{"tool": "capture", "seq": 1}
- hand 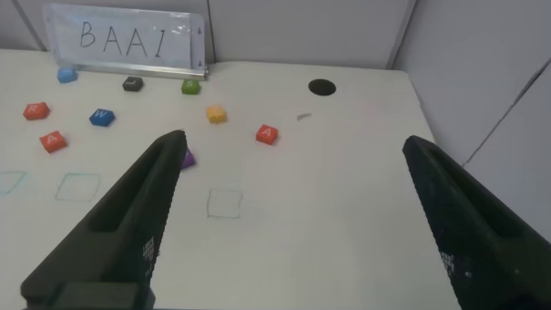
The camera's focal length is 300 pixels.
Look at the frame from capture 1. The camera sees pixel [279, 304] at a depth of 354 millimetres.
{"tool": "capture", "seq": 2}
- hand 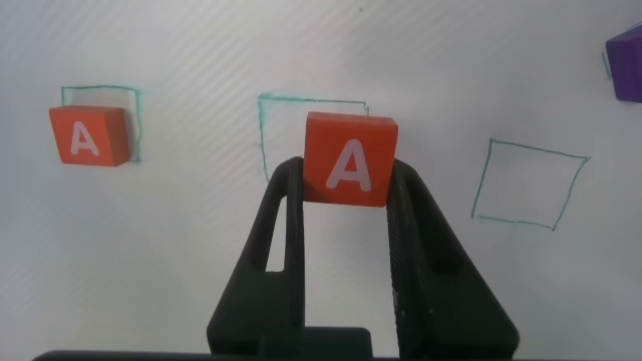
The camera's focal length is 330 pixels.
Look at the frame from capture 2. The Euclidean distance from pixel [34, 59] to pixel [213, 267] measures 149 millimetres.
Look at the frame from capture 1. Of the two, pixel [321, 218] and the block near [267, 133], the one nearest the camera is pixel [321, 218].
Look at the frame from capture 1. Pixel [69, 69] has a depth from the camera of 614 millimetres.
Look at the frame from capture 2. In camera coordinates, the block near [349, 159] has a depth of 107 millimetres.
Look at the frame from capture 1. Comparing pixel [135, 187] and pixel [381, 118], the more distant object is pixel [381, 118].
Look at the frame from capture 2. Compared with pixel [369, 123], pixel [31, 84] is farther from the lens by 70 millimetres.
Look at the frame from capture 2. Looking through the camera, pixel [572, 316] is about 206 millimetres away.
